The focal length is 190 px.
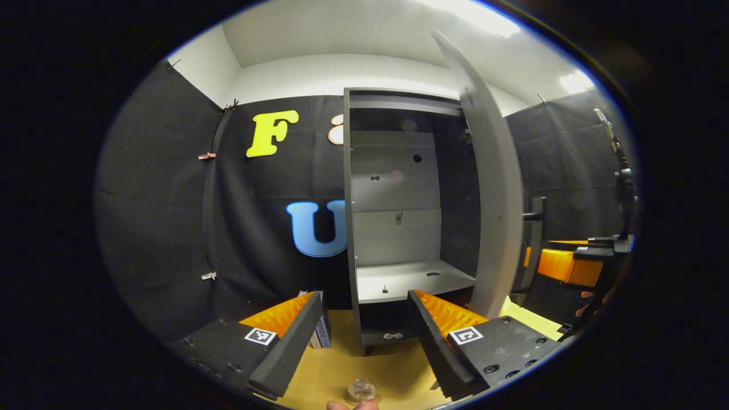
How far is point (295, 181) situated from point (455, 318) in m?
0.87

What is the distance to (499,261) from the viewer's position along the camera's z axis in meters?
0.34

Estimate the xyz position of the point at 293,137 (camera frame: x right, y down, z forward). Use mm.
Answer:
(-366, -417, 836)

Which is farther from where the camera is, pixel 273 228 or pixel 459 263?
pixel 273 228

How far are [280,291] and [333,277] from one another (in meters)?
0.32

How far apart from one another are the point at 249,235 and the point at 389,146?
0.83 meters

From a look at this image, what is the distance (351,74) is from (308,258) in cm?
130.6

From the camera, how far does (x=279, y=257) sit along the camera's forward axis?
81.9 centimetres

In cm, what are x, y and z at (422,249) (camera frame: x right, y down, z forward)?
(25.0, 20.1, 72.4)

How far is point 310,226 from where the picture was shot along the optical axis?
83.3 centimetres

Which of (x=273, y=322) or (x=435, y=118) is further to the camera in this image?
(x=435, y=118)

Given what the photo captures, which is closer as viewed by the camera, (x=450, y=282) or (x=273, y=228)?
(x=450, y=282)

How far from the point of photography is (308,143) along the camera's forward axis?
2.788 feet

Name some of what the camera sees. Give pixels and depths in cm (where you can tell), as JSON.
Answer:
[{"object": "clear bottle", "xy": [362, 390]}, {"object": "grey cabinet", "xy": [348, 187], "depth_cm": 39.5}, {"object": "yellow-wood table", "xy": [342, 364]}, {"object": "small box", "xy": [322, 334], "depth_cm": 50.2}]

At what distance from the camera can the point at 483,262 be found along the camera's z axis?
39.8cm

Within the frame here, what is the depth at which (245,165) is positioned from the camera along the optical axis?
0.79 m

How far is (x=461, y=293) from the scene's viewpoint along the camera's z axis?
1.530ft

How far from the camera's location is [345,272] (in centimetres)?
85.5
